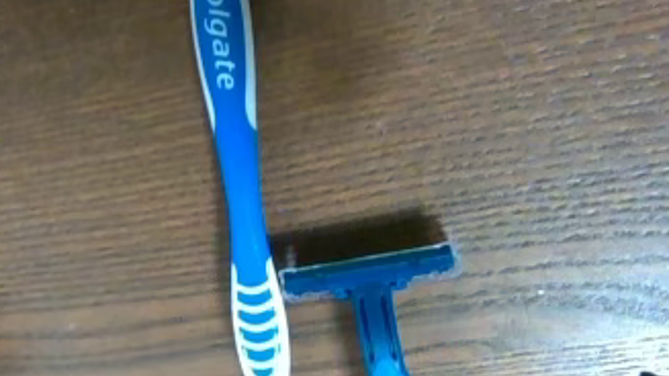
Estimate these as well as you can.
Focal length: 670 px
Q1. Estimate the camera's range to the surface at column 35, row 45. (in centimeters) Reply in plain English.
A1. Measured from the camera, the surface at column 35, row 45 is 15.7 cm away.

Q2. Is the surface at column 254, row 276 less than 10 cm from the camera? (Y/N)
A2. N

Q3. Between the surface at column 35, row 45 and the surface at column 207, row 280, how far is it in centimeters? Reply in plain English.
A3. In the real scene, the surface at column 207, row 280 and the surface at column 35, row 45 are separated by 7.4 cm, point to point.

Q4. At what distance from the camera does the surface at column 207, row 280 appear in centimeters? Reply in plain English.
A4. From the viewpoint of this photo, the surface at column 207, row 280 is 17.1 cm away.

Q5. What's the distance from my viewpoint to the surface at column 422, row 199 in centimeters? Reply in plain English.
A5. The surface at column 422, row 199 sits 16.2 cm from the camera.

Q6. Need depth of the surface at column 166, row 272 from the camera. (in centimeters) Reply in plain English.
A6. The camera is separated from the surface at column 166, row 272 by 17.1 cm.

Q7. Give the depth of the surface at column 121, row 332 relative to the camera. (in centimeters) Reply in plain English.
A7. The z-distance from the camera to the surface at column 121, row 332 is 17.5 cm.

